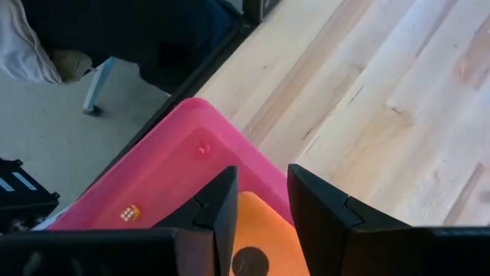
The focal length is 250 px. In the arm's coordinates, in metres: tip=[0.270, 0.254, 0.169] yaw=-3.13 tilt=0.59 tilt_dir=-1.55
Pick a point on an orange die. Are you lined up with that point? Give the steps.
Orange die: at (256, 238)
Going straight down, the gripper lands at: (254, 188)
Error right in the image: about -0.004 m
Error up in the image: about -0.027 m
Image right, in the arm's axes = (cos(yaw), sin(yaw)) = (cos(-3.13), sin(-3.13)) = (-1.000, -0.012)
Image up, in the arm's axes = (-sin(yaw), cos(yaw)) = (0.012, -1.000)
Move = error right * image right + error up * image up = -0.004 * (-1.000, -0.012) + (-0.027) * (0.012, -1.000) = (0.004, 0.027) m
New position = tip + move = (0.270, 0.254) + (0.004, 0.027) = (0.274, 0.281) m
Distance to move = sqrt(0.004^2 + 0.027^2) = 0.027 m
Lined up (within 0.02 m)? 0.027 >= 0.02, so no
